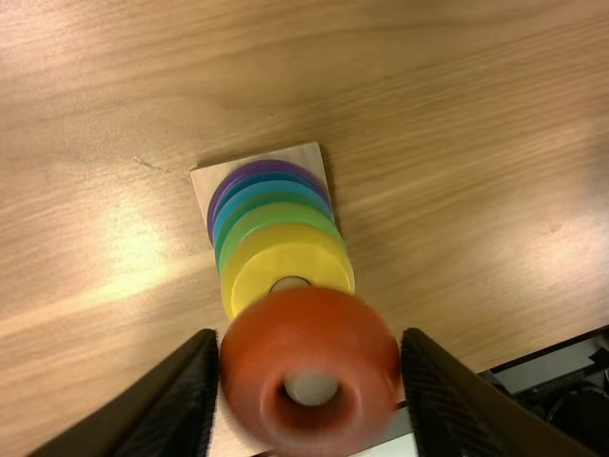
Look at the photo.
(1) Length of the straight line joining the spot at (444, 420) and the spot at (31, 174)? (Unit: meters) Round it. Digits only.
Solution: 0.27
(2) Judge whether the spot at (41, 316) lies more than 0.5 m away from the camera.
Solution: No
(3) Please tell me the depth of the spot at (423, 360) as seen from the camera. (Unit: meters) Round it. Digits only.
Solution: 0.07
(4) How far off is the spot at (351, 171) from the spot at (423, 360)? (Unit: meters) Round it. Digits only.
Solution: 0.21
